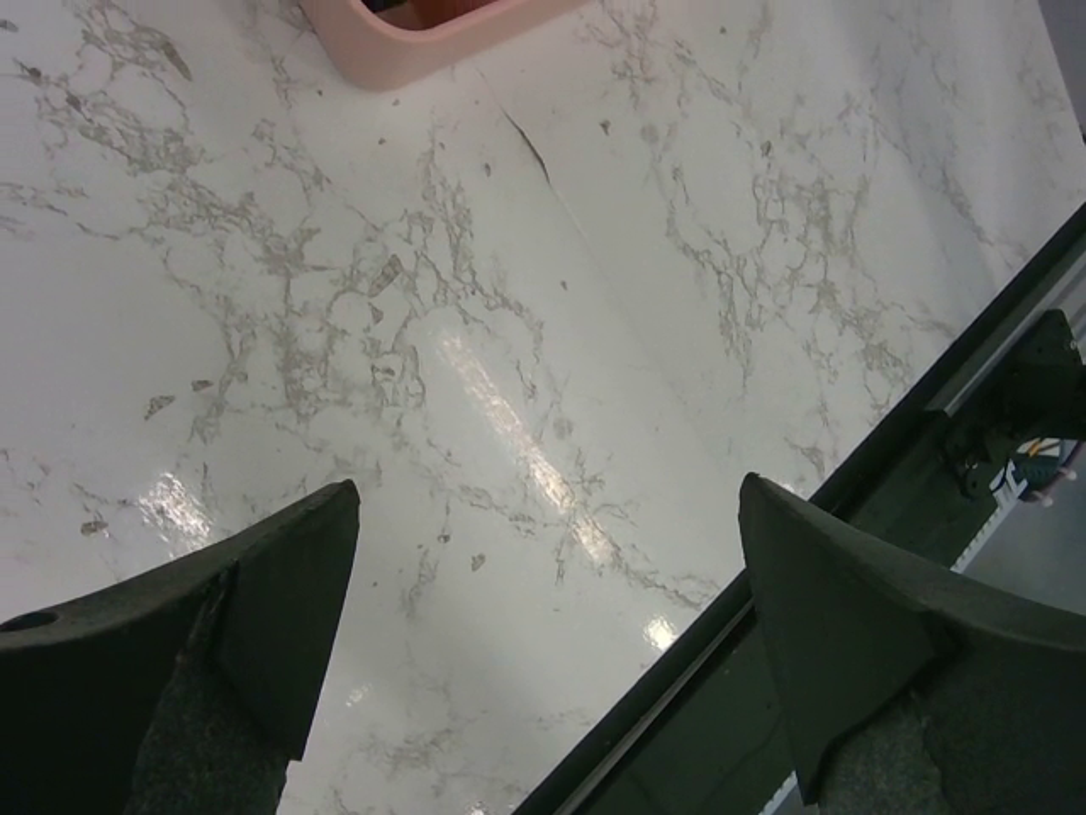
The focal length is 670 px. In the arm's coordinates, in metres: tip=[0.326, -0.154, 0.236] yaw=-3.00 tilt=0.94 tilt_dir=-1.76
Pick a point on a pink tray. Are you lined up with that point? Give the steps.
Pink tray: at (382, 51)
Spot straight below the gripper: (381, 442)
Offset right in the image ≈ -0.010 m
Offset up in the image ≈ 0.174 m
Image right, in the arm's axes = (cos(yaw), sin(yaw)) = (cos(-3.00), sin(-3.00)) = (-0.990, -0.141)
Image up, in the arm's axes = (-sin(yaw), cos(yaw)) = (0.141, -0.990)
Move = offset right × image right + offset up × image up = -0.010 × (-0.990, -0.141) + 0.174 × (0.141, -0.990) = (0.034, -0.171) m
Goal = tip + move = (0.326, -0.154) + (0.034, -0.171) = (0.360, -0.325) m
Length of the move = √(0.034² + (-0.171)²) = 0.174 m
Lined up (within 0.02 m)? 0.174 ≥ 0.02, so no
